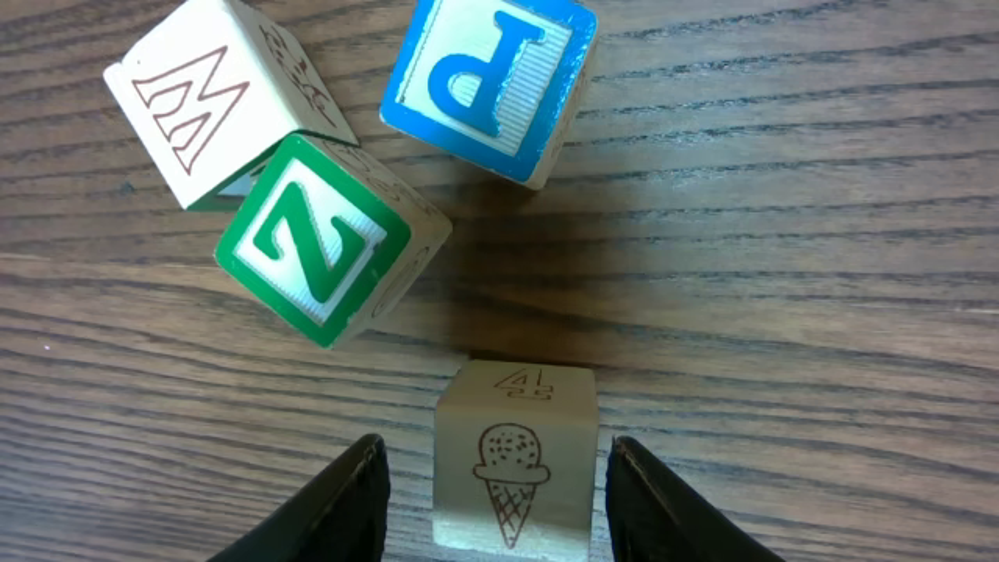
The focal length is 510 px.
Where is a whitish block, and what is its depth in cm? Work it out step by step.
Location: (515, 442)
Edges: (436, 454), (593, 466)
Apparent size = √((593 − 436)² + (466 − 454)²) = 157 px
Real size ≈ 2.9 cm
Distance from the camera = focal length × real size ÷ apparent size = 510 × 2.9 ÷ 157 = 9.4 cm
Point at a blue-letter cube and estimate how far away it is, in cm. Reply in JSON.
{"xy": [487, 80], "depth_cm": 8.4}
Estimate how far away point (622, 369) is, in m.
0.117
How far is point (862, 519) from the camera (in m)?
0.113
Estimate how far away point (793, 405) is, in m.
0.112
